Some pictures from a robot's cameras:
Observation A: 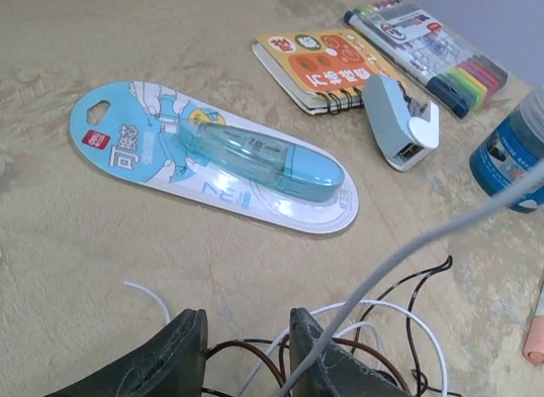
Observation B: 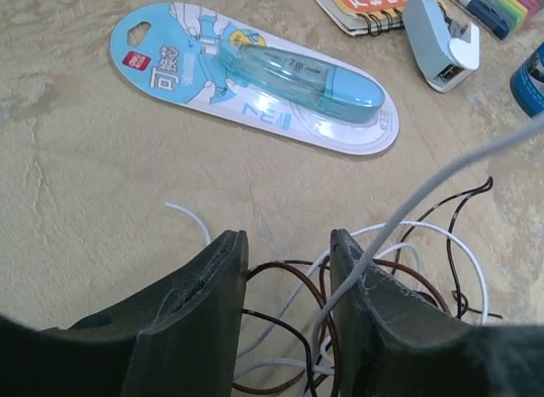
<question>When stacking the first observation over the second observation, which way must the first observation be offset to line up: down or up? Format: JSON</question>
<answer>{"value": "up"}</answer>
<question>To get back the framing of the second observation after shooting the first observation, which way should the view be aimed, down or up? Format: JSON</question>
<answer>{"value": "down"}</answer>
